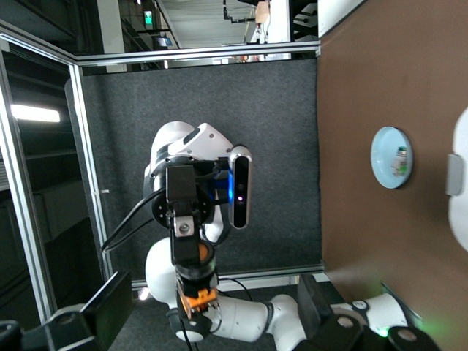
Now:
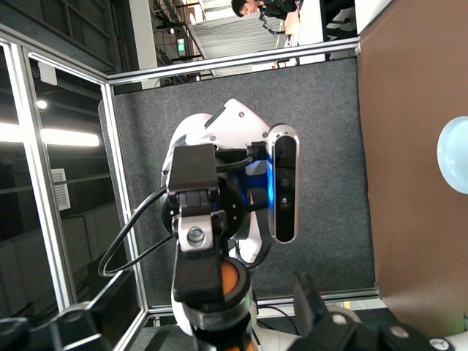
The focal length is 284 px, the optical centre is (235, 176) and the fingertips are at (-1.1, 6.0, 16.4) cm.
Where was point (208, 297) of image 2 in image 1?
[192, 261]
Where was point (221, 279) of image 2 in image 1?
[199, 252]
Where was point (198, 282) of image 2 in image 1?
[186, 253]
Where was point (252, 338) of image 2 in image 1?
[215, 288]
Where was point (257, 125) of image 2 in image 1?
[222, 142]
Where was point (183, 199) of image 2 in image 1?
[176, 206]
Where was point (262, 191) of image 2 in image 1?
[224, 190]
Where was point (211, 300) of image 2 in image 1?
[193, 263]
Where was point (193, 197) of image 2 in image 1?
[182, 205]
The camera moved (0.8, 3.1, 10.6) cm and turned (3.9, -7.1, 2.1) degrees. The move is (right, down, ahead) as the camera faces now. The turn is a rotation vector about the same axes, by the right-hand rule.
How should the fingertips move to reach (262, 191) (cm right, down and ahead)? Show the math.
Match in image 1: (224, 190)
Lens distortion: small
Without the rotation = (224, 190) rotated by (-3.9, 7.1, -2.1) degrees = (260, 209)
Disparity in y = 209 - 191 = 18 px
Pixels from centre = 209 - 176 = 33 px
Depth = (focal length * move down - pixels from centre * move ahead) / disparity = (284 * 3.1 - 33 * 10.6) / 18 = (880.4 - 349.8) / 18 = 530.6 / 18 = 29.5 cm
Right of the camera = (x - centre x) * depth / focal length = (262 - 235) * 29.5 / 284 = 2.8 cm
Down from the camera = (y - centre y) * depth / focal length = (191 - 176) * 29.5 / 284 = 1.6 cm
From the fingertips = (right, down, depth) - fingertips = (2.8, 1.6, 29.5) - (-1.1, 6.0, 16.4) = (3.9, -4.4, 13.1) cm
Would the fingertips close on that exact spot? no
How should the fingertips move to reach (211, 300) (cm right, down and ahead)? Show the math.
Match in image 1: (193, 263)
Lens distortion: small, but the point shifts too little to triangulate reliably
Depth by eye ≈ 16.4 cm
Right of the camera = (x - centre x) * depth / focal length = (211 - 235) * 16.4 / 284 = -1.4 cm
Down from the camera = (y - centre y) * depth / focal length = (300 - 176) * 16.4 / 284 = 7.2 cm
From the fingertips = (right, down, depth) - fingertips = (-1.4, 7.2, 16.4) - (-1.1, 6.0, 16.4) = (-0.3, 1.2, 0.0) cm
Would the fingertips close on that exact spot? maybe
